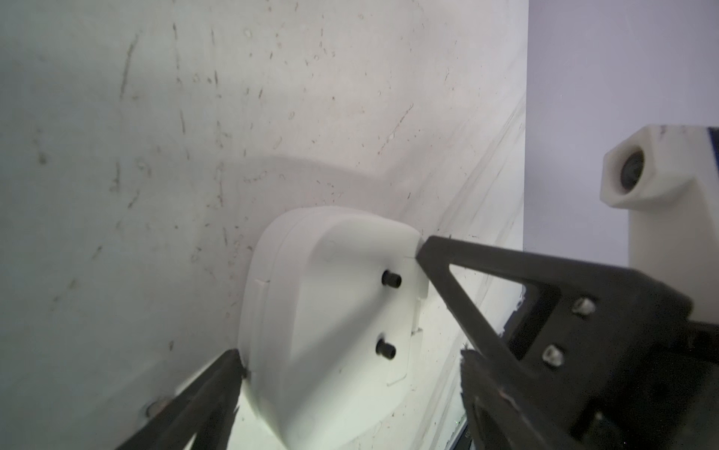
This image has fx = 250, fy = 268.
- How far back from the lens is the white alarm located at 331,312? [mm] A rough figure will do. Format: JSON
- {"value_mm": 98}
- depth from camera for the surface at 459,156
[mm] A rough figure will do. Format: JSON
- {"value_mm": 246}
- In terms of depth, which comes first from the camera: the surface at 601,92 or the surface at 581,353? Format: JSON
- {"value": "surface at 581,353"}
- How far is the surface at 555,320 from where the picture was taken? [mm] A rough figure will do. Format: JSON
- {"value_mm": 101}
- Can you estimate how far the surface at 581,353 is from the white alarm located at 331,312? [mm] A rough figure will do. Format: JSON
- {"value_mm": 92}
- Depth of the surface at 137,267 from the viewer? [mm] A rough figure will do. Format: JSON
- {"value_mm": 85}
